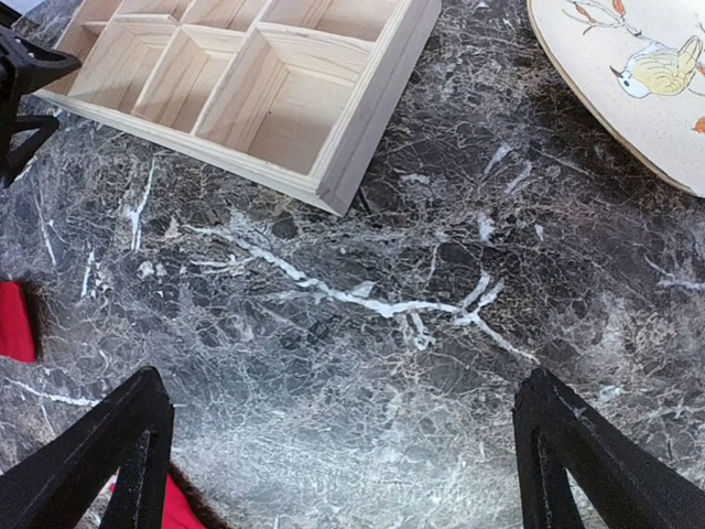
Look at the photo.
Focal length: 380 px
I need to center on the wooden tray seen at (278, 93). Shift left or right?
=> left
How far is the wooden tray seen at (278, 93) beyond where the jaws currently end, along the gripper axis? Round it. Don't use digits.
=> twenty centimetres
